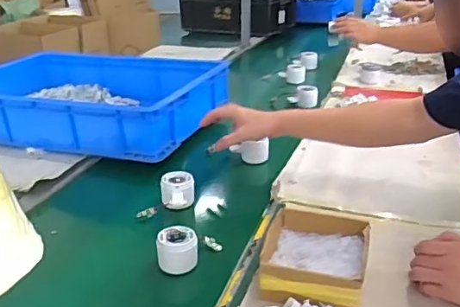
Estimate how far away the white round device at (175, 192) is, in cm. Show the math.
Opposite edges: (177, 170), (177, 210)
Physical span ≈ 7.1 cm
Apparent span = 210 − 170 = 40 px
Focal length ≈ 530 px
Depth = focal length × physical span / apparent span = 530 × 7.1 / 40 = 94.1 cm
